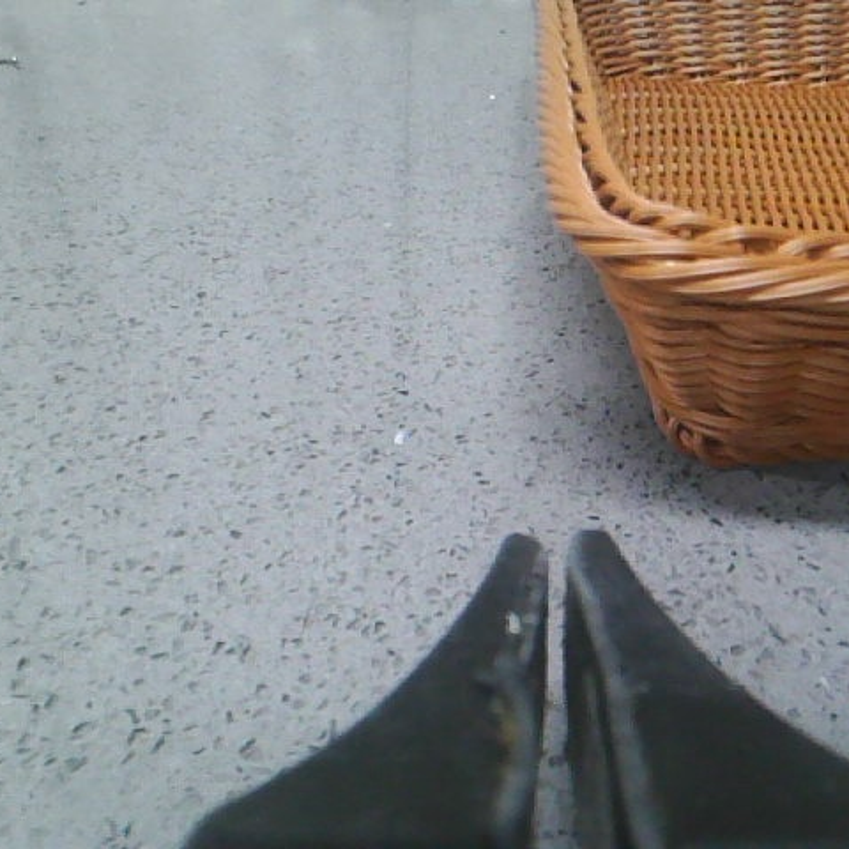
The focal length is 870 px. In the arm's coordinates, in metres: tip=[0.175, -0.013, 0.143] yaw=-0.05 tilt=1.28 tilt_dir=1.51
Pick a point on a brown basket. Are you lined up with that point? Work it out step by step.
Brown basket: pixel (842, 211)
Where the gripper would land, going straight down: (525, 791)
Gap right in the image ≈ 0.106 m
Gap up in the image ≈ 0.216 m
Image right, in the arm's axes = (cos(yaw), sin(yaw)) = (cos(-0.05), sin(-0.05)) = (0.999, -0.050)
Image up, in the arm's axes = (-sin(yaw), cos(yaw)) = (0.050, 0.999)
Move = gap right * image right + gap up * image up = 0.106 * (0.999, -0.050) + 0.216 * (0.050, 0.999) = (0.117, 0.210) m
Goal = tip + move = (0.175, -0.013) + (0.117, 0.210) = (0.292, 0.197) m
Distance to move = sqrt(0.117^2 + 0.210^2) = 0.240 m
Lined up (within 0.02 m)? 0.240 >= 0.02, so no
